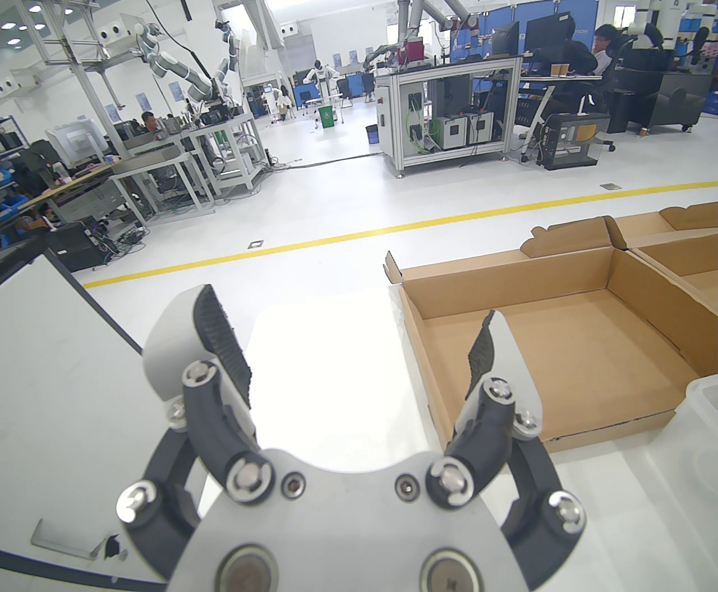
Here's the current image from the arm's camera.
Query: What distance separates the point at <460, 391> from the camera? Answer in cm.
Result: I'd say 30.5 cm.
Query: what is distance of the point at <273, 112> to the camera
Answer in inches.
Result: Estimated at 237.5 in.
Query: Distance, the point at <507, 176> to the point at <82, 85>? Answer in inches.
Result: Close to 190.3 in.
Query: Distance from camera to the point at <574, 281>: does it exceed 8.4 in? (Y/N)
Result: Y
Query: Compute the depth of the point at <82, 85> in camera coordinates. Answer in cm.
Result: About 278.6 cm.
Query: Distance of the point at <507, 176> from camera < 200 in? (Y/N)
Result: Y
